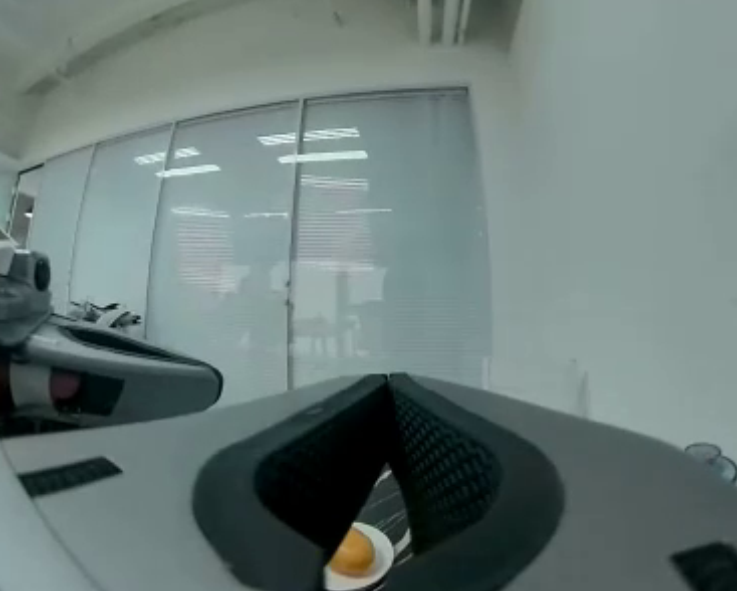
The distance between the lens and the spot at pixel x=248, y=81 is 176 centimetres.
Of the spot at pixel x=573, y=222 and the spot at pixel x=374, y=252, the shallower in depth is the spot at pixel x=573, y=222.
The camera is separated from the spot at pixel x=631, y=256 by 69 centimetres.
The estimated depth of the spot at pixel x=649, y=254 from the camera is 61 centimetres.
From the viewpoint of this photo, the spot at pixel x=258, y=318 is 176 centimetres away.
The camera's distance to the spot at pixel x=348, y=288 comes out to 165 centimetres.
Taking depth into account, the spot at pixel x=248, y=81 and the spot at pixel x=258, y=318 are 166 centimetres apart.
